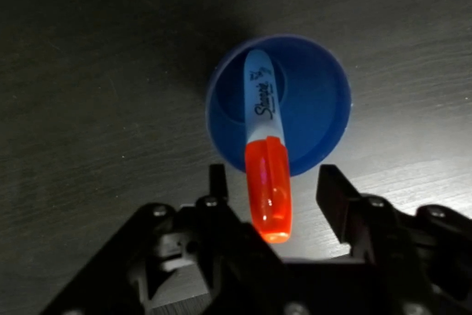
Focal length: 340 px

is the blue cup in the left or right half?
Right.
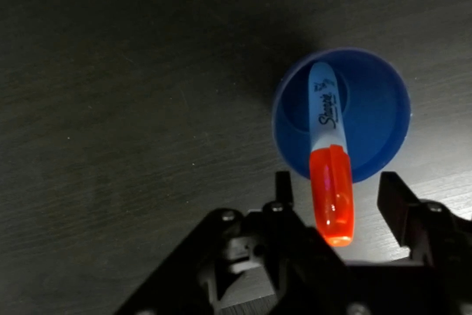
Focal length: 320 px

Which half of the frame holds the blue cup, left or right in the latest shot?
Right.
